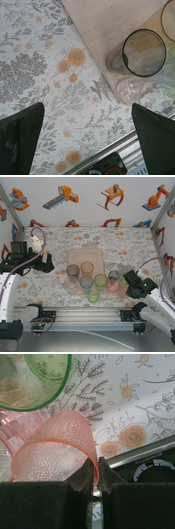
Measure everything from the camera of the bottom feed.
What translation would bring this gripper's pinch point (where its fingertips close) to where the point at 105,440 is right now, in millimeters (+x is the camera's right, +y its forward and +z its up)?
(18, 70, 20)

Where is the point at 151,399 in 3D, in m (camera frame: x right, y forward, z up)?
(0.085, 0.182, 0.056)

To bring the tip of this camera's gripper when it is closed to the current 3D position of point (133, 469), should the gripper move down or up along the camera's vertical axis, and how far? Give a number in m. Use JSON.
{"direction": "down", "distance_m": 0.027}

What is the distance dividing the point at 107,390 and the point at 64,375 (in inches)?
2.26

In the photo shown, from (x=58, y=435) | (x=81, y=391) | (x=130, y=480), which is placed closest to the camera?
(x=130, y=480)

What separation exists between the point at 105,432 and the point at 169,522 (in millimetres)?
187

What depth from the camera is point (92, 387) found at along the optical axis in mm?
184

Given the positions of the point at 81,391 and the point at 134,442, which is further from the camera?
the point at 134,442

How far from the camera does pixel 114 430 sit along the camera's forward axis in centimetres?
21.0

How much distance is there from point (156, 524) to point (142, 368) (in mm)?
181

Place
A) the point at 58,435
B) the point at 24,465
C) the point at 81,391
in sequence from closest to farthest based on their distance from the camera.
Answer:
the point at 58,435 → the point at 24,465 → the point at 81,391

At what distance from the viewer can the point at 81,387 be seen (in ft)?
0.61

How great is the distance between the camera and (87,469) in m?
0.10

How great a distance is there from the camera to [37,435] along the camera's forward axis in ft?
0.40

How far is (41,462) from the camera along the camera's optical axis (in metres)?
0.16

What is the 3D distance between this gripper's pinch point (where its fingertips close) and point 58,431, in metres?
0.05

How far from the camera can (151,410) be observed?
0.19 m

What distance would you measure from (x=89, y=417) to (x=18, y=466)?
111 millimetres

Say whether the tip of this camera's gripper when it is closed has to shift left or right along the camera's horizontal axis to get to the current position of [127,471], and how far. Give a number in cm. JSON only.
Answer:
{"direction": "right", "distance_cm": 5.7}

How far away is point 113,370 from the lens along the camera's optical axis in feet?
0.56

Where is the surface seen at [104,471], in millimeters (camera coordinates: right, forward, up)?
(12, 99, -21)

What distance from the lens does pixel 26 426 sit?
0.20m

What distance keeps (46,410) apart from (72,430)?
0.306 ft

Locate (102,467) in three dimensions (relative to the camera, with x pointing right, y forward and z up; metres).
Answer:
(0.011, 0.109, -0.020)

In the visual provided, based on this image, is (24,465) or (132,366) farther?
(132,366)

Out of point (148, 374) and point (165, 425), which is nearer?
point (148, 374)

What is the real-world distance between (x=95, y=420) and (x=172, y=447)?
12.7cm
